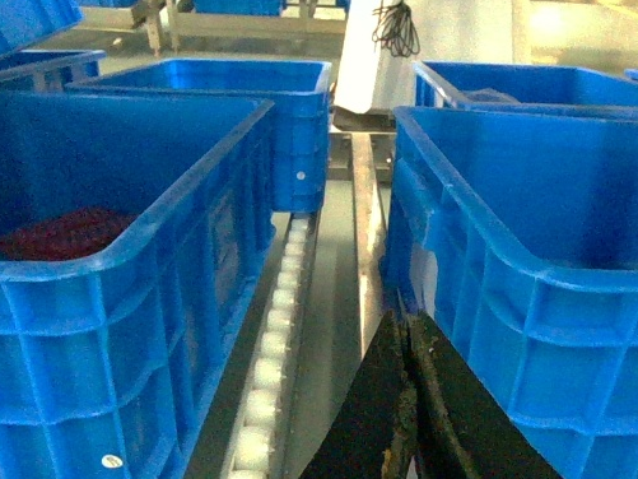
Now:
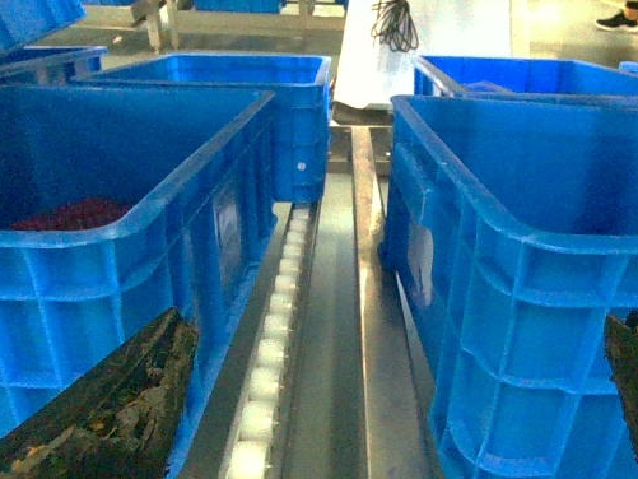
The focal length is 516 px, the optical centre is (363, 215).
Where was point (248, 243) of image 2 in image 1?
[246, 257]
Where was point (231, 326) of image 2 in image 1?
[226, 346]
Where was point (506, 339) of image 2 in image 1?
[516, 377]
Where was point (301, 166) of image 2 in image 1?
[300, 175]
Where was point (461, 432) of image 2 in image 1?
hidden
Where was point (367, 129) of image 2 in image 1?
[368, 135]
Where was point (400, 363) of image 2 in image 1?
hidden
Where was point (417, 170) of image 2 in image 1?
[420, 188]
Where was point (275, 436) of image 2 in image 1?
[271, 466]
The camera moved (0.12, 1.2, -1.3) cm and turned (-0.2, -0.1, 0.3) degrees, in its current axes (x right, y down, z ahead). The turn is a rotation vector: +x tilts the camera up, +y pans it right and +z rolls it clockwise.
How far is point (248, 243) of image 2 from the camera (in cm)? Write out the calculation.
Same point in image 1: (246, 257)
Lens distortion: small
With the camera's turn undone = (246, 257) rotated by (0.2, 0.1, -0.3) degrees = (247, 256)
Shift in y = 256 - 243 = 13 px
Pixels from centre = 256 - 215 = 41 px
Depth = (focal length * move down - pixels from centre * move ahead) / shift = (516 * 1.2 - 41 * (-1.3)) / 13 = (619.2 - (-53.3)) / 13 = 672.5 / 13 = 51.7 cm
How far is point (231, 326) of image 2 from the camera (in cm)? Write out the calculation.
Same point in image 1: (226, 346)
Lens distortion: small
With the camera's turn undone = (226, 346) rotated by (0.2, 0.1, -0.3) degrees = (228, 345)
Shift in y = 345 - 326 = 19 px
Pixels from centre = 345 - 215 = 130 px
Depth = (focal length * move down - pixels from centre * move ahead) / shift = (516 * 1.2 - 130 * (-1.3)) / 19 = (619.2 - (-169)) / 19 = 788.2 / 19 = 41.5 cm
